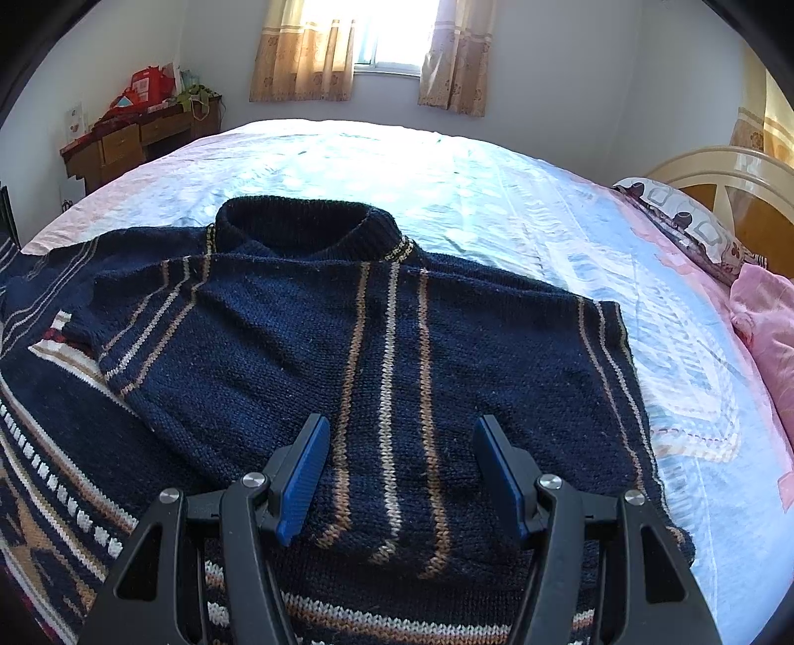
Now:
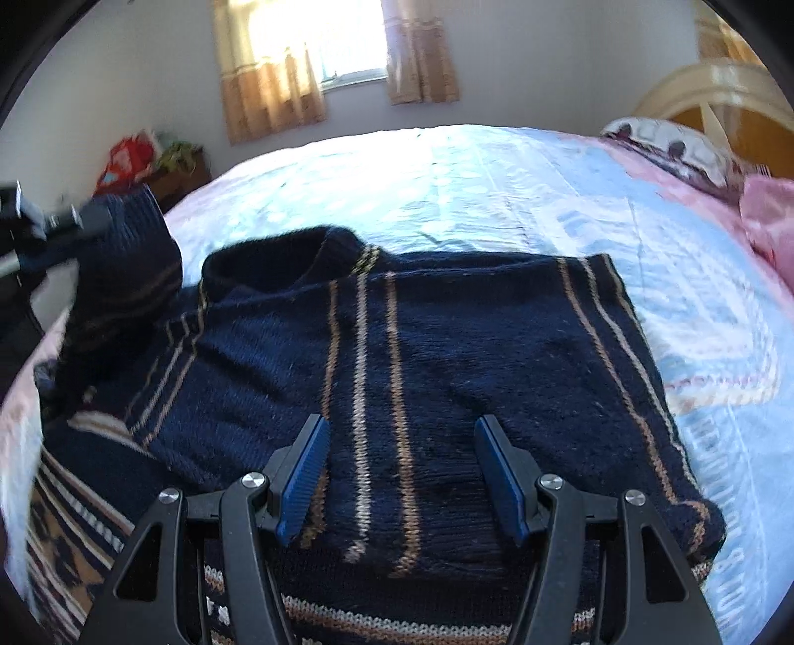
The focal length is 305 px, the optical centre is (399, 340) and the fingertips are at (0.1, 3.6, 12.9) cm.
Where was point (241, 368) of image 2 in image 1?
[253, 330]
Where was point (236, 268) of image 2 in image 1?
[253, 222]
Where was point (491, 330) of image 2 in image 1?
[515, 349]
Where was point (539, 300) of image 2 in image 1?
[556, 331]
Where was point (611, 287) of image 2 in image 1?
[617, 333]
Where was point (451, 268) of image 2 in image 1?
[483, 281]
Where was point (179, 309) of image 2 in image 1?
[179, 250]
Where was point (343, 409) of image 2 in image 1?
[368, 399]
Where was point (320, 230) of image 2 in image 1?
[359, 207]
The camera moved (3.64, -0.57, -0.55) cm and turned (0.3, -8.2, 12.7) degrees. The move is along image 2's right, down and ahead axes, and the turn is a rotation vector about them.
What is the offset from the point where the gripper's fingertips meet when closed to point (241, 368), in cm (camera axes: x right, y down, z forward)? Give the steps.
Same point in image 1: (253, 330)
Lens distortion: too large to triangulate
Estimated depth ≈ 15.2 cm
Right of the camera ≈ -8.7 cm
Down from the camera ≈ 1.5 cm
From the fingertips = (right, down, depth) - fingertips = (-8.7, 1.5, 15.2) - (0.1, 3.6, 12.9) = (-8.8, -2.1, 2.3) cm
Between the fingers? no
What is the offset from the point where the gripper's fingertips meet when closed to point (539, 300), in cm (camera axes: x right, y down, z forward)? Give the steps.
Same point in image 1: (556, 331)
Lens distortion: too large to triangulate
Estimated depth ≈ 15.6 cm
Right of the camera ≈ 7.8 cm
Down from the camera ≈ -2.2 cm
From the fingertips = (right, down, depth) - fingertips = (7.8, -2.2, 15.6) - (0.1, 3.6, 12.9) = (7.7, -5.8, 2.7) cm
Between the fingers? no
